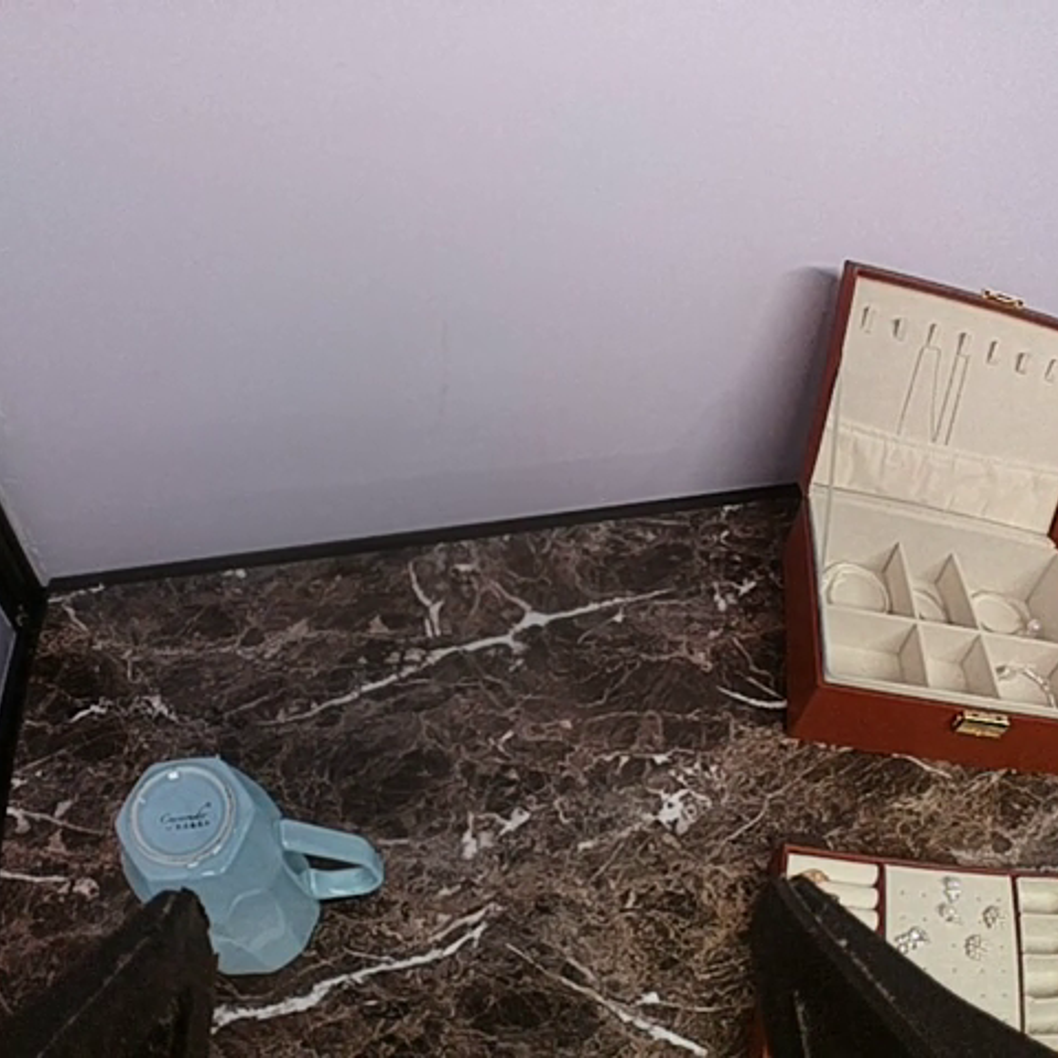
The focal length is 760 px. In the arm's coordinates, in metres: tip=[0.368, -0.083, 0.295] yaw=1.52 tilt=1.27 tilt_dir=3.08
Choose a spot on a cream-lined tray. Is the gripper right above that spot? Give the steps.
Cream-lined tray: pixel (1003, 942)
Where the gripper would land: below the picture
Offset right in the picture ≈ 0.289 m
Offset up in the picture ≈ 0.042 m
Picture right, in the arm's axes = (cos(yaw), sin(yaw)) = (cos(1.52), sin(1.52)) = (0.051, 0.999)
Picture up, in the arm's axes = (-sin(yaw), cos(yaw)) = (-0.999, 0.051)
Move = offset right × picture right + offset up × picture up = 0.289 × (0.051, 0.999) + 0.042 × (-0.999, 0.051) = (-0.027, 0.291) m
Goal = tip + move = (0.368, -0.083) + (-0.027, 0.291) = (0.341, 0.208) m
Distance to move = √((-0.027)² + 0.291²) = 0.292 m
Lined up (within 0.02 m)? 0.292 ≥ 0.02, so no
